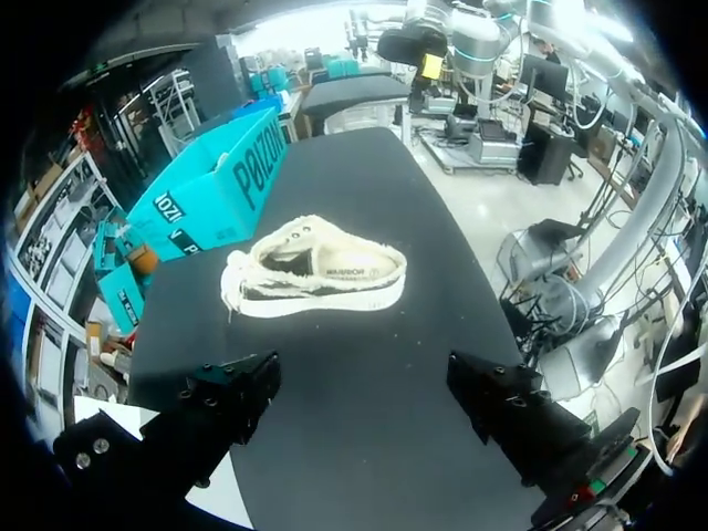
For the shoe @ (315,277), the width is 11.7 centimetres.
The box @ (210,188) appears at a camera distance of 29.7 centimetres.
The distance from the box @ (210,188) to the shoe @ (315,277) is 23.9 centimetres.
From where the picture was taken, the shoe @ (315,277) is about 23.4 centimetres away.
